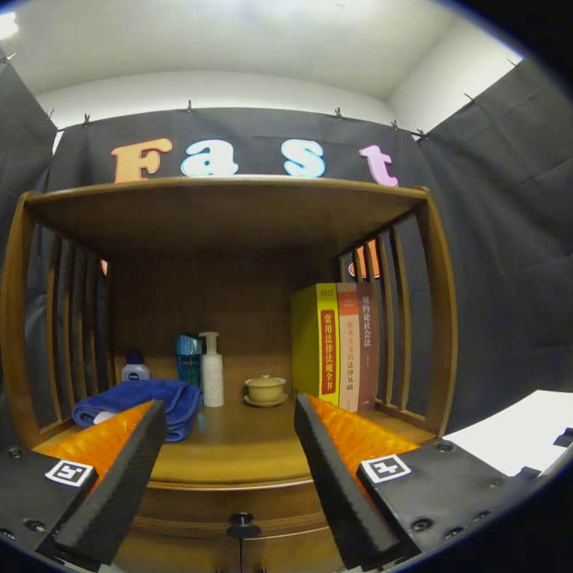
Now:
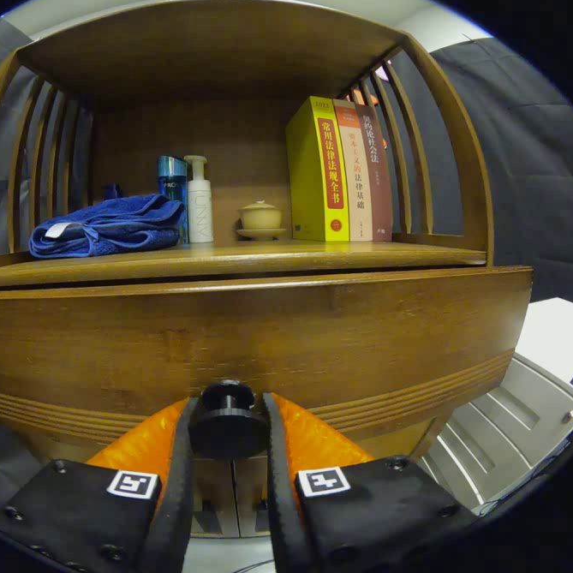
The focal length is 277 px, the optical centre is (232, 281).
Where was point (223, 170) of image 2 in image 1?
[233, 335]
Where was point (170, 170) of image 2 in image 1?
[187, 349]
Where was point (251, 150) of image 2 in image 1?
[258, 318]
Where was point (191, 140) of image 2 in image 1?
[203, 302]
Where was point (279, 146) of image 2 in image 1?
[284, 313]
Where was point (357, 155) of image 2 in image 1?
[352, 343]
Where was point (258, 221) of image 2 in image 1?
[263, 396]
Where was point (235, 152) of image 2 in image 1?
[244, 316]
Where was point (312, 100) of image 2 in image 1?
[317, 288]
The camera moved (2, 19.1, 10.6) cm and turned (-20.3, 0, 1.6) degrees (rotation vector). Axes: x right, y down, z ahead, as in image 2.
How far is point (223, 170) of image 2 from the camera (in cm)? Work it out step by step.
Same point in image 1: (233, 335)
Lens distortion: too large to triangulate
Depth ≈ 53.5 cm
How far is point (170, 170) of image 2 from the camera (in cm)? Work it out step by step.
Same point in image 1: (187, 349)
Lens distortion: too large to triangulate
Depth ≈ 46.7 cm
